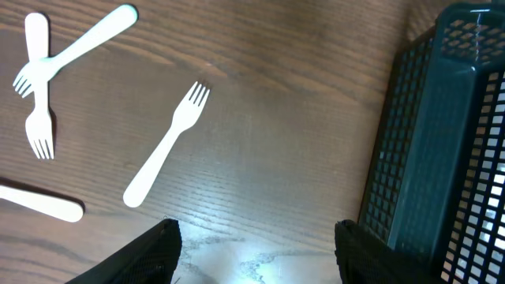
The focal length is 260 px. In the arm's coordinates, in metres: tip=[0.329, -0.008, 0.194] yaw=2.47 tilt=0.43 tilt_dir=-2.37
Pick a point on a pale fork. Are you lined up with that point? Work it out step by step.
Pale fork: pixel (41, 69)
Where the gripper would land: (242, 165)
Offset right in the image ≈ -0.220 m
Offset up in the image ≈ 0.103 m
Image right, in the arm's axes = (cos(yaw), sin(yaw)) = (cos(2.47), sin(2.47)) = (-0.783, 0.622)
Image up, in the arm's axes = (-sin(yaw), cos(yaw)) = (-0.622, -0.783)
Move = offset right × image right + offset up × image up = -0.220 × (-0.783, 0.622) + 0.103 × (-0.622, -0.783) = (0.108, -0.217) m
Goal = tip + move = (0.329, -0.008) + (0.108, -0.217) = (0.437, -0.225) m
Length of the move = √(0.108² + (-0.217)²) = 0.242 m
Lined up (within 0.02 m)? 0.242 ≥ 0.02, so no
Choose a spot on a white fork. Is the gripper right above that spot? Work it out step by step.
White fork: pixel (188, 110)
Where the gripper would land: (242, 165)
Offset right in the image ≈ -0.063 m
Offset up in the image ≈ 0.062 m
Image right, in the arm's axes = (cos(yaw), sin(yaw)) = (cos(2.47), sin(2.47)) = (-0.783, 0.622)
Image up, in the arm's axes = (-sin(yaw), cos(yaw)) = (-0.622, -0.783)
Move = offset right × image right + offset up × image up = -0.063 × (-0.783, 0.622) + 0.062 × (-0.622, -0.783) = (0.011, -0.088) m
Goal = tip + move = (0.329, -0.008) + (0.011, -0.088) = (0.340, -0.096) m
Length of the move = √(0.011² + (-0.088)²) = 0.089 m
Lined up (within 0.02 m)? 0.089 ≥ 0.02, so no
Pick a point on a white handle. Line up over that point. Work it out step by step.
White handle: pixel (139, 188)
Where the gripper would land: (242, 165)
Offset right in the image ≈ -0.119 m
Offset up in the image ≈ -0.027 m
Image right, in the arm's axes = (cos(yaw), sin(yaw)) = (cos(2.47), sin(2.47)) = (-0.783, 0.622)
Image up, in the arm's axes = (-sin(yaw), cos(yaw)) = (-0.622, -0.783)
Move = offset right × image right + offset up × image up = -0.119 × (-0.783, 0.622) + (-0.027) × (-0.622, -0.783) = (0.110, -0.053) m
Goal = tip + move = (0.329, -0.008) + (0.110, -0.053) = (0.439, -0.061) m
Length of the move = √(0.110² + (-0.053)²) = 0.122 m
Lined up before the move (within 0.02 m)? 0.122 ≥ 0.02, so no
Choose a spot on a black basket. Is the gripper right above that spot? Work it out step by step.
Black basket: pixel (432, 213)
Where the gripper would land: (242, 165)
Offset right in the image ≈ 0.230 m
Offset up in the image ≈ -0.056 m
Image right, in the arm's axes = (cos(yaw), sin(yaw)) = (cos(2.47), sin(2.47)) = (-0.783, 0.622)
Image up, in the arm's axes = (-sin(yaw), cos(yaw)) = (-0.622, -0.783)
Move = offset right × image right + offset up × image up = 0.230 × (-0.783, 0.622) + (-0.056) × (-0.622, -0.783) = (-0.145, 0.187) m
Goal = tip + move = (0.329, -0.008) + (-0.145, 0.187) = (0.184, 0.179) m
Length of the move = √((-0.145)² + 0.187²) = 0.237 m
Lined up (within 0.02 m)? 0.237 ≥ 0.02, so no
